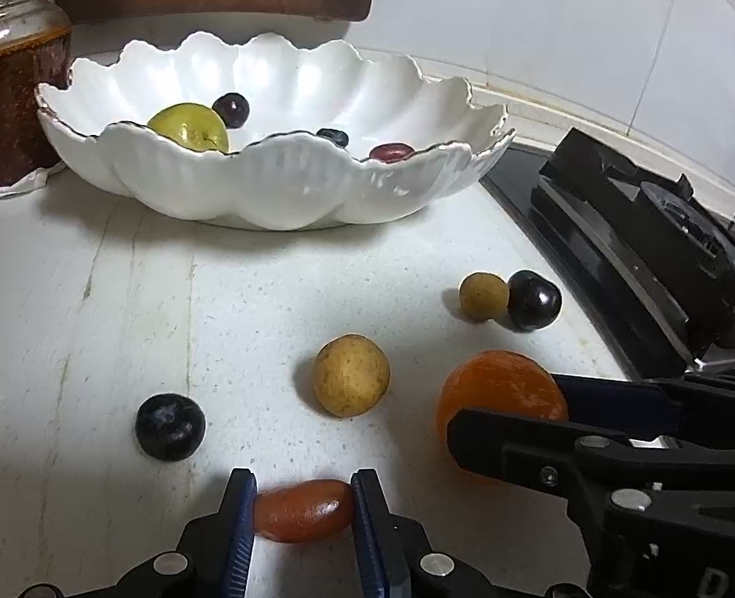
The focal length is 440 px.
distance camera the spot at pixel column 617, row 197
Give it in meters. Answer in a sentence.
The spot at pixel column 617, row 197 sits 0.267 meters from the camera.
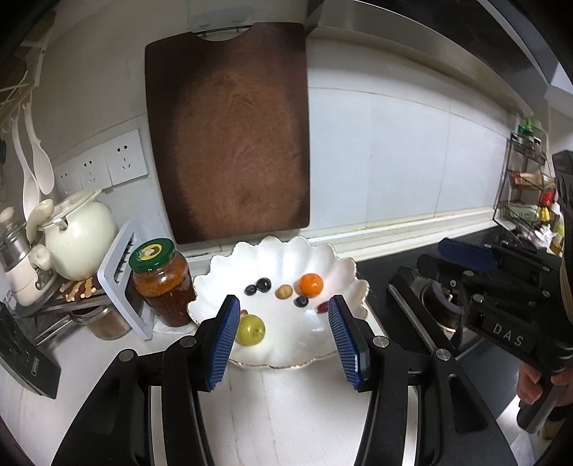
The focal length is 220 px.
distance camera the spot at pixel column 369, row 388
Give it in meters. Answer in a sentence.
The spot at pixel column 369, row 388 sits 0.064 meters from the camera.
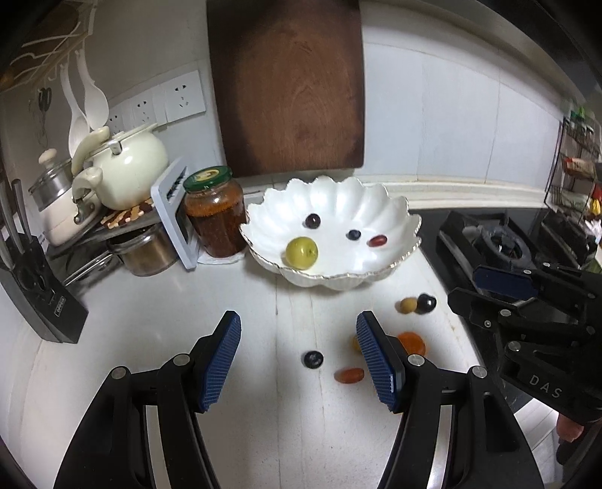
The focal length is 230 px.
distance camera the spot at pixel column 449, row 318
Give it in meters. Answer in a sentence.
The spot at pixel column 449, row 318 sits 0.266 meters from the camera.
